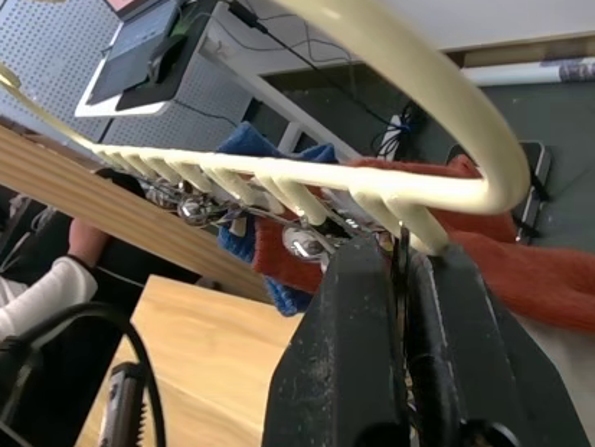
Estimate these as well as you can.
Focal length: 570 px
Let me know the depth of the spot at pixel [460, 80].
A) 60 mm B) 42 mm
A) 60 mm
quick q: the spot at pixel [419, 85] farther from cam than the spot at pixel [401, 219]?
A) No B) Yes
A) No
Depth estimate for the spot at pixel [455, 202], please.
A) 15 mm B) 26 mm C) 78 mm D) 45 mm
C) 78 mm
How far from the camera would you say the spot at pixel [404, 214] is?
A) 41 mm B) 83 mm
B) 83 mm
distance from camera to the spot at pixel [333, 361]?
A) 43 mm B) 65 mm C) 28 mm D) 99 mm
B) 65 mm
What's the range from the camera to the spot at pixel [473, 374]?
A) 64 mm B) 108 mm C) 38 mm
A) 64 mm
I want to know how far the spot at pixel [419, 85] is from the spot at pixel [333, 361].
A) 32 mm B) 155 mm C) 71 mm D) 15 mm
A) 32 mm
